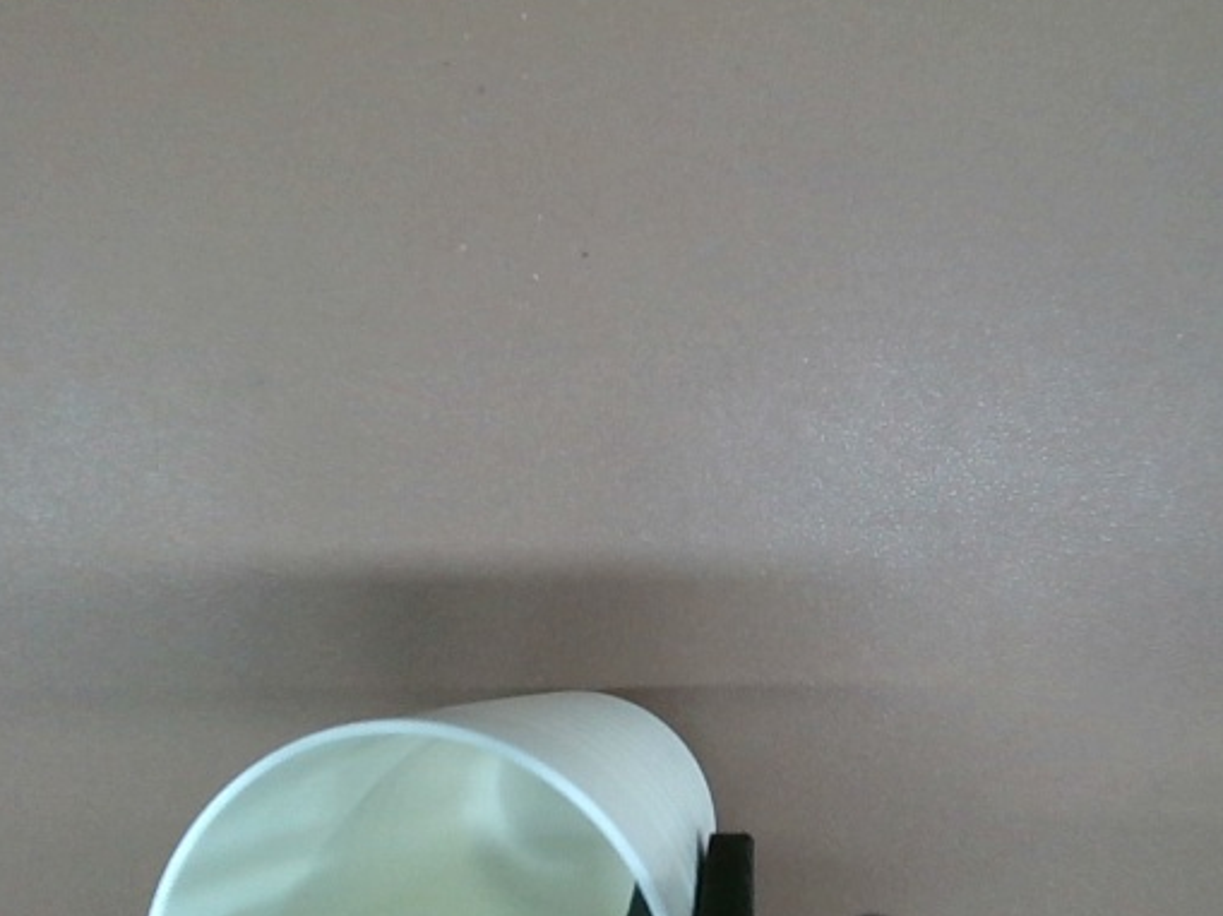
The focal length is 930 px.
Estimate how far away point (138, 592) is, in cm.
19.9
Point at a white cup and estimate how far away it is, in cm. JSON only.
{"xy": [481, 830], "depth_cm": 20.6}
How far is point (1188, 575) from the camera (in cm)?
20.2
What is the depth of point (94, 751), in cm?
19.9
